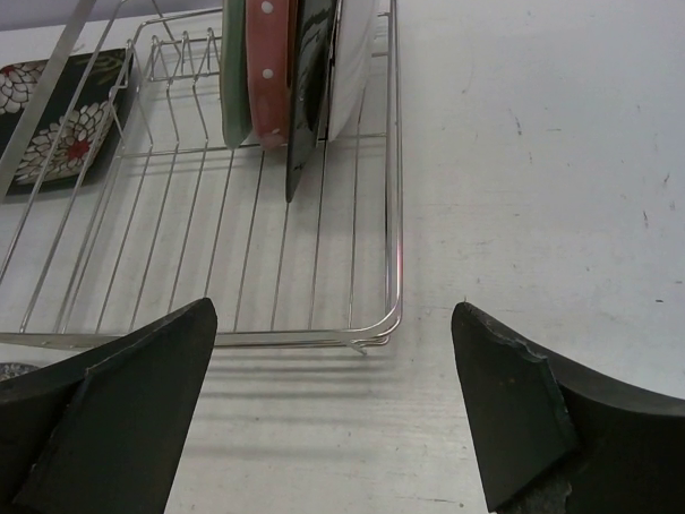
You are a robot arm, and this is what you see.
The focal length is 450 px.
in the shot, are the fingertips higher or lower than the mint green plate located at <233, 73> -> The fingertips are lower in the shot.
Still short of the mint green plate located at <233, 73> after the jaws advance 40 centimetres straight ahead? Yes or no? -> no
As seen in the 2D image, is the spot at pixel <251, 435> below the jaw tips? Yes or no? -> Yes.
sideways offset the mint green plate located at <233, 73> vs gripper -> 75 millimetres left, more or less.
